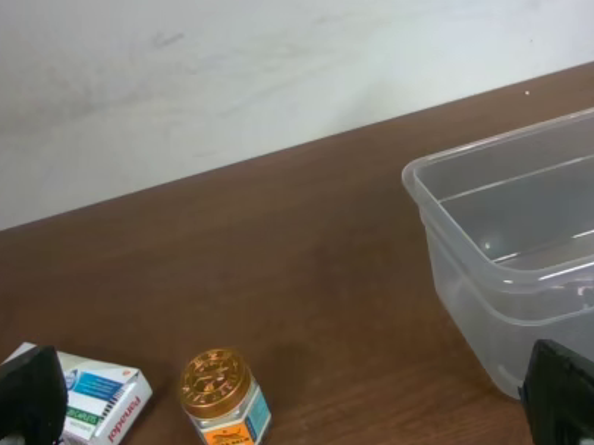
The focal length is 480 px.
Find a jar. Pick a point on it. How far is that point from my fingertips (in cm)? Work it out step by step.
Where the fingertips would meet: pixel (295, 368), depth ≈ 9.5 cm
Jar: pixel (220, 391), depth ≈ 25.4 cm
Forward = object depth - fingertip depth = 25.4 - 9.5 = 15.9 cm
Right of the fingertips ≈ -4.1 cm
Down from the fingertips ≈ 6.8 cm
Total distance = √(forward² + right² + down²) = √(15.9² + (-4.1)² + 6.8²) = 17.8 cm
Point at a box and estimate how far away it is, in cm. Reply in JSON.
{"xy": [107, 386], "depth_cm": 30.2}
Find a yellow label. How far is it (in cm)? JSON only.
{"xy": [231, 439], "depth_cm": 26.2}
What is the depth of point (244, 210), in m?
0.52
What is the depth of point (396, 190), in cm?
48.3
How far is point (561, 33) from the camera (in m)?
0.63
